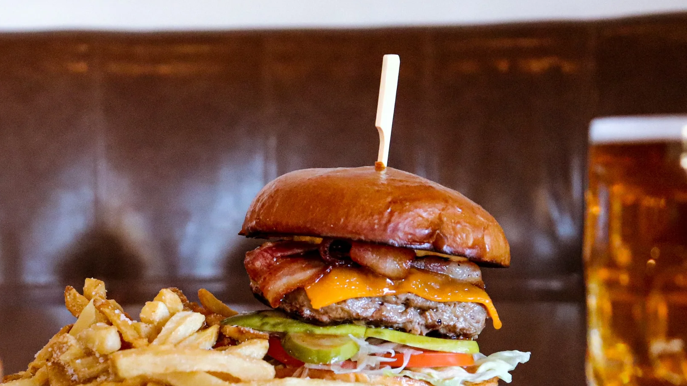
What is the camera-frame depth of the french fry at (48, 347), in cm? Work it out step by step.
Edge pixels: (68, 324), (31, 374)
Actual size across the view ≈ 2.8 cm
Size in pixels = √((68 - 31)² + (374 - 324)²) = 62 px
Focal length ≈ 1860 px
Depth = focal length × actual size / size in pixels = 1860 × 2.8 / 62 = 84.0 cm
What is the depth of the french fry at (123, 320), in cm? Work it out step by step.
Edge pixels: (98, 297), (143, 347)
Actual size across the view ≈ 2.9 cm
Size in pixels = √((143 - 98)² + (347 - 297)²) = 67 px
Depth = focal length × actual size / size in pixels = 1860 × 2.9 / 67 = 80.5 cm
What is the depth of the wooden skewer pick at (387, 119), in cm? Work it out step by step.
Edge pixels: (392, 54), (378, 170)
Actual size across the view ≈ 5.4 cm
Size in pixels = √((392 - 378)² + (170 - 54)²) = 117 px
Depth = focal length × actual size / size in pixels = 1860 × 5.4 / 117 = 85.8 cm
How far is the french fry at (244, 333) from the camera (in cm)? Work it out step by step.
Edge pixels: (220, 331), (268, 338)
Actual size across the view ≈ 2.2 cm
Size in pixels = √((268 - 220)² + (338 - 331)²) = 49 px
Depth = focal length × actual size / size in pixels = 1860 × 2.2 / 49 = 83.5 cm
